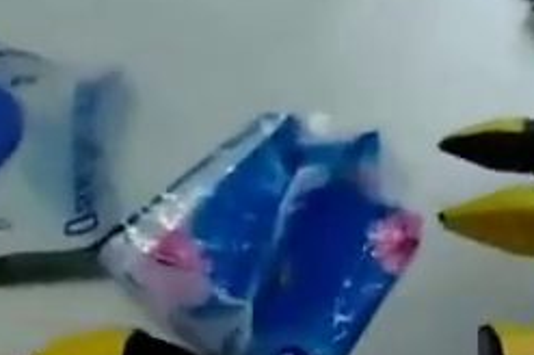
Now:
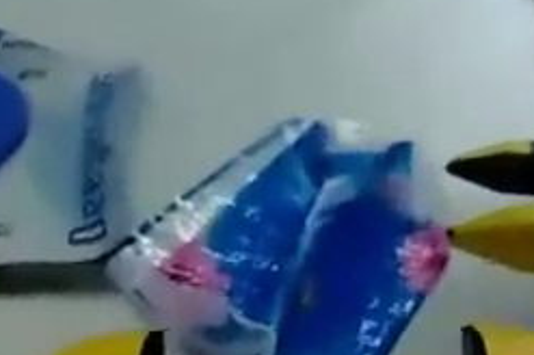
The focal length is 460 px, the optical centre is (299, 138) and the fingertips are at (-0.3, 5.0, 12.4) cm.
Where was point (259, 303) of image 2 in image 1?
[238, 283]
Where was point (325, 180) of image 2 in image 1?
[298, 169]
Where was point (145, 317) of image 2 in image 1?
[135, 297]
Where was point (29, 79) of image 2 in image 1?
[20, 85]
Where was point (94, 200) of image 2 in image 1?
[85, 195]
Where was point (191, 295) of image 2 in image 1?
[177, 277]
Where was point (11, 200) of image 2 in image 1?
[9, 198]
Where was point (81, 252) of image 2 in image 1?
[74, 241]
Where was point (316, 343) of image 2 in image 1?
[294, 320]
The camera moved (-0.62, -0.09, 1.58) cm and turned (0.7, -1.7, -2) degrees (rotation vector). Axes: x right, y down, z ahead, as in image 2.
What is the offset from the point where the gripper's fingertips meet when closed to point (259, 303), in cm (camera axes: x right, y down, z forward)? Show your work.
In image 1: (238, 283)
Lens distortion: too large to triangulate
Estimated depth ~ 14.8 cm
Right of the camera ~ -1.4 cm
Down from the camera ~ 5.6 cm
From the fingertips = (right, down, depth) - fingertips = (-1.4, 5.6, 14.8) - (-0.3, 5.0, 12.4) = (-1.1, 0.6, 2.4) cm
Between the fingers? no
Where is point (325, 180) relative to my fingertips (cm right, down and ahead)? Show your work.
In image 1: (298, 169)
Lens distortion: small
Without the rotation = (298, 169) rotated by (-0.7, 1.7, 2) degrees = (310, 175)
Parallax in x = 310 - 325 = -15 px
Pixels from centre = 310 - 299 = 11 px
Depth = (focal length * move right - pixels from centre * move ahead) / parallax = (460 * (-0.62) - 11 * 1.58) / (-15) = (-285.2 - 17.38) / (-15) = -302.58 / (-15) = 20.2 cm
Right of the camera = (x - centre x) * depth / focal length = (325 - 299) * 20.2 / 460 = 1.1 cm
Down from the camera = (y - centre y) * depth / focal length = (180 - 138) * 20.2 / 460 = 1.8 cm
From the fingertips = (right, down, depth) - fingertips = (1.1, 1.8, 20.2) - (-0.3, 5.0, 12.4) = (1.4, -3.2, 7.8) cm
Between the fingers? no
